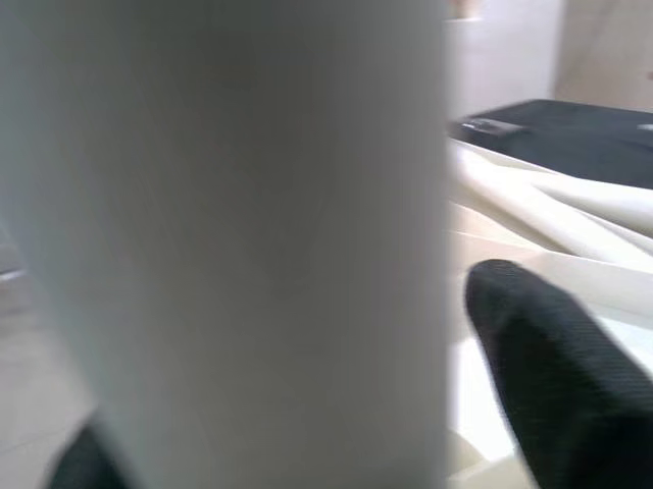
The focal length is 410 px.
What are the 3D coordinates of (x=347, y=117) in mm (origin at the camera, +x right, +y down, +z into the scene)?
(2, -14, 46)

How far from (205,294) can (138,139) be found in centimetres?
2.0

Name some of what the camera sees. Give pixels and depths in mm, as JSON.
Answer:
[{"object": "leg", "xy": [235, 245], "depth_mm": 50}]

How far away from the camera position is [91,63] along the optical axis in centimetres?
4.1

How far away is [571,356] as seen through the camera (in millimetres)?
63

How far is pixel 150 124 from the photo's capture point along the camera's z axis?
4.5 cm

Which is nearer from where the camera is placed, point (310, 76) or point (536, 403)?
point (310, 76)

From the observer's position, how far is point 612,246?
0.31 metres

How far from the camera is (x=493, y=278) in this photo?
8.2 centimetres

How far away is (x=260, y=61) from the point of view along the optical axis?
44 mm

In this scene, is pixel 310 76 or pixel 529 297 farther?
pixel 529 297

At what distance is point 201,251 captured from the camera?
5.0 centimetres

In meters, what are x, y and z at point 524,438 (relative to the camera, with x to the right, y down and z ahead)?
(0.034, 0.034, 0.071)

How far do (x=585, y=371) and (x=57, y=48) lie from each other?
7.6 centimetres

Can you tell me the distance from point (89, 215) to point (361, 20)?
1.45 inches

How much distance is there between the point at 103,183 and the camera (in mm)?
46

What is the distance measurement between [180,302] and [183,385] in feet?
0.05
